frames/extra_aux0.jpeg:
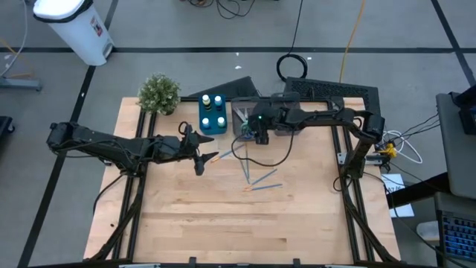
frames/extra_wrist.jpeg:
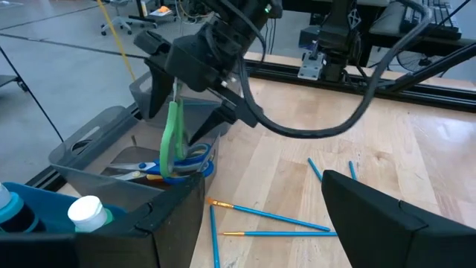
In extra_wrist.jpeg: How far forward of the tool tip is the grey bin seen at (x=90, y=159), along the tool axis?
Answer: 26.3 cm
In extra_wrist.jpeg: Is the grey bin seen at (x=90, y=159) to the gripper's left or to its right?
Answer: Left
